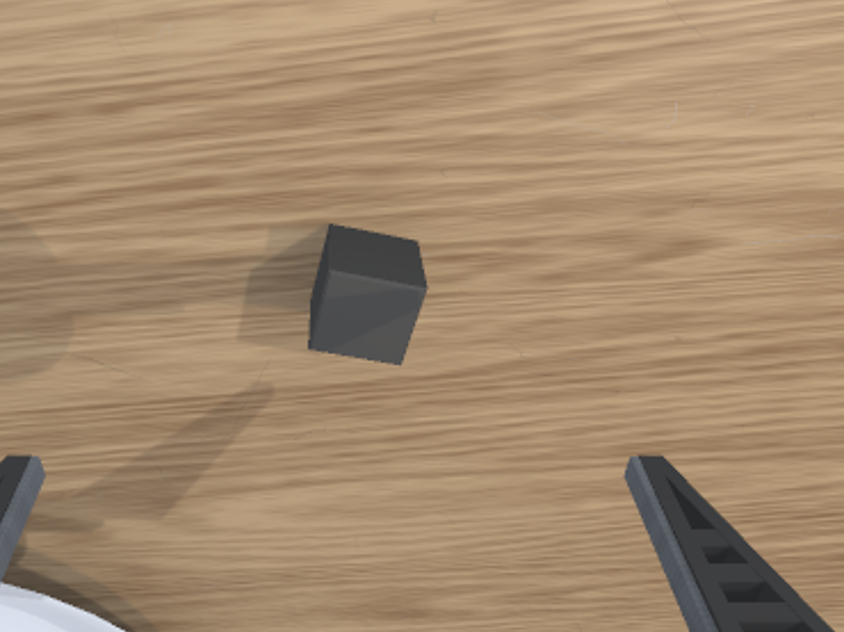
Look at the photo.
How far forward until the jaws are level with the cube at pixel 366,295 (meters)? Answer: About 0.054 m
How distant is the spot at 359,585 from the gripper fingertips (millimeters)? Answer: About 167 mm
